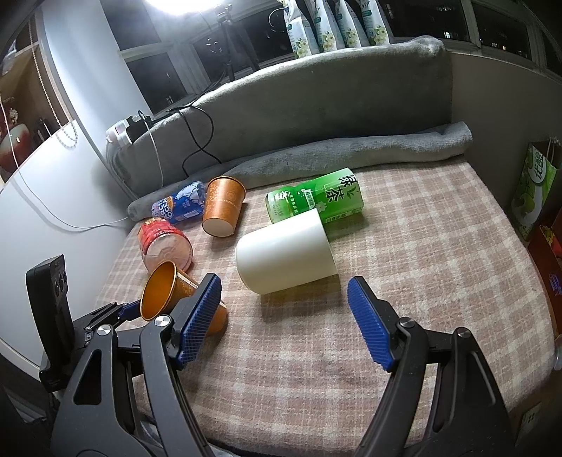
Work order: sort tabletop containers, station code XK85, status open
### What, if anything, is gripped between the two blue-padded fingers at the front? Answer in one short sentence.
The blue-padded fingers are spread open and don't appear to be gripping anything between them.

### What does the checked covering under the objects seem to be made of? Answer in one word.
Fabric

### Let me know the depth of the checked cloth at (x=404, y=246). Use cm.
22.2

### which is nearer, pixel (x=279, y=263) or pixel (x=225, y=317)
pixel (x=279, y=263)

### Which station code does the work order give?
XK85

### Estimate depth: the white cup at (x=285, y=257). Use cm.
20.0

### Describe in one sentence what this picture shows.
Open robot fingers with blue pads reach over a checked surface holding cans, brown cups and a white cylinder, with a grey padded barrier and dark windows behind.

